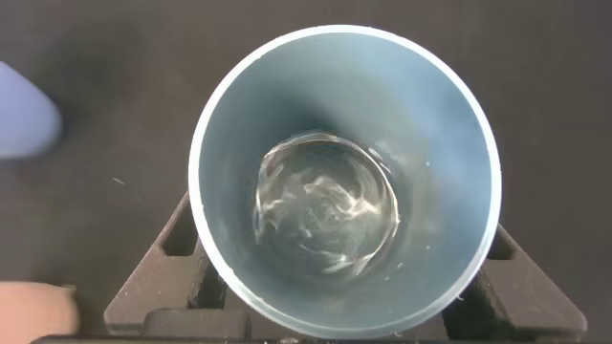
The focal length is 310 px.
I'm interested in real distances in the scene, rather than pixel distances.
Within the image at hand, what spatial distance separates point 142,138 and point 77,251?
0.325 ft

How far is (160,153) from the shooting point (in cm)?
24.5

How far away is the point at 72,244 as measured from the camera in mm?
235

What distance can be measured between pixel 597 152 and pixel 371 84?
0.26m

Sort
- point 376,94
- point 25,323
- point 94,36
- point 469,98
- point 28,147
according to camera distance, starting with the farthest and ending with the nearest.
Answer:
point 94,36, point 28,147, point 25,323, point 376,94, point 469,98

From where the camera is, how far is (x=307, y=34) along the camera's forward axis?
8.1cm

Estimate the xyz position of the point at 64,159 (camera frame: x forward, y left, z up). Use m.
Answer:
(0.244, 0.190, 0.013)

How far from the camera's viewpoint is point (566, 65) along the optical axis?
0.26 metres

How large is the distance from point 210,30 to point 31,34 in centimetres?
15.2

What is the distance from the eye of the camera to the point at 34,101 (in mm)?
221

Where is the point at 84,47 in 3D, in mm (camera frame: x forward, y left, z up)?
(259, 184, 108)

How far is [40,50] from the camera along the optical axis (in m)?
0.26

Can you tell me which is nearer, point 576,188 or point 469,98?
point 469,98

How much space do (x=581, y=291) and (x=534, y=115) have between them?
13.9cm

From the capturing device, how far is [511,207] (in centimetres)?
23.9

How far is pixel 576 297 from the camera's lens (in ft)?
0.75

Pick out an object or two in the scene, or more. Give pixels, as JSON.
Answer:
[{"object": "water", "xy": [325, 215]}]

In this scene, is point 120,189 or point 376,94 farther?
point 120,189
